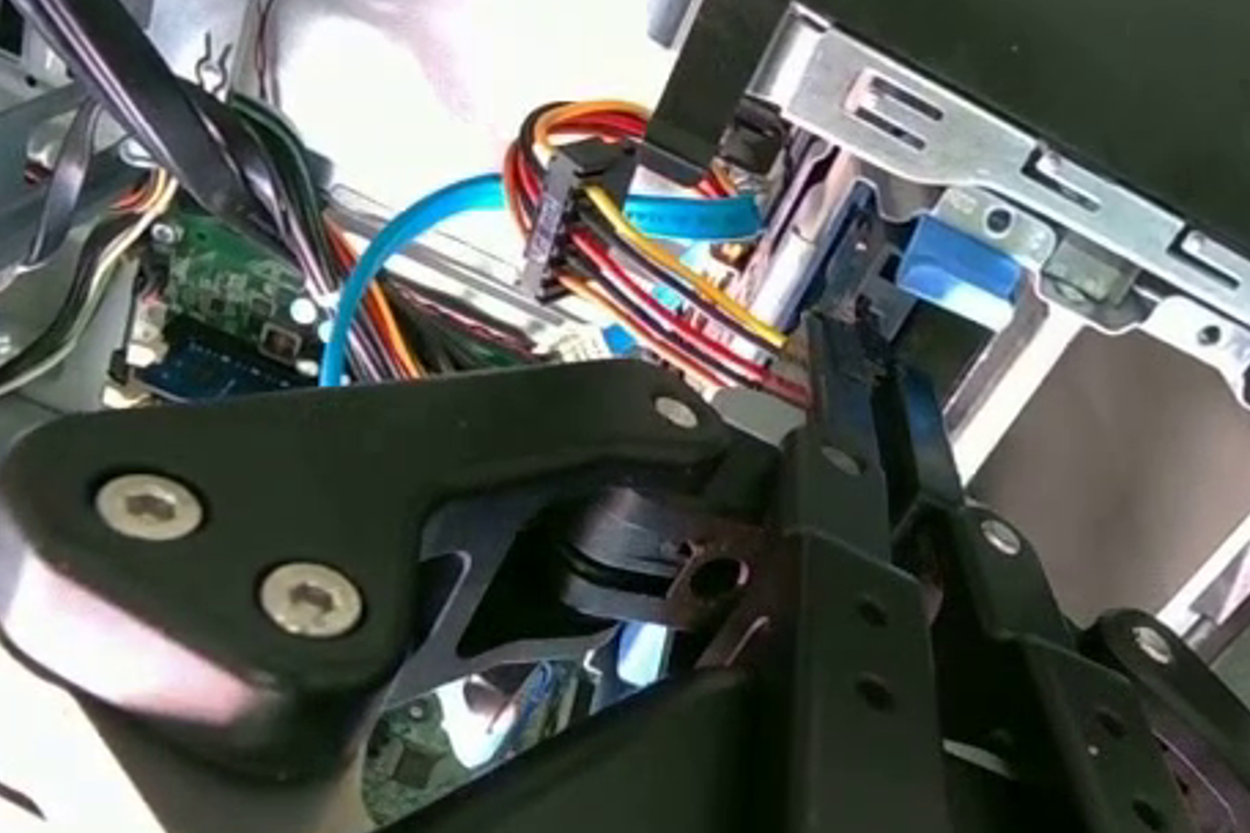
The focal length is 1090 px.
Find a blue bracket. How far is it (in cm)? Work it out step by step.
Location: (958, 269)
Edges: (902, 247), (1015, 296)
Apparent size = sqrt((1015 - 902)^2 + (296 - 247)^2) = 123 px
True size: about 1.7 cm
Depth = focal length * true size / apparent size = 1090 * 1.7 / 123 = 15.1 cm
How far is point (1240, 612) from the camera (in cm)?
16.6
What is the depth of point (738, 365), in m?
0.158
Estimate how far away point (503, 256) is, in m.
0.321
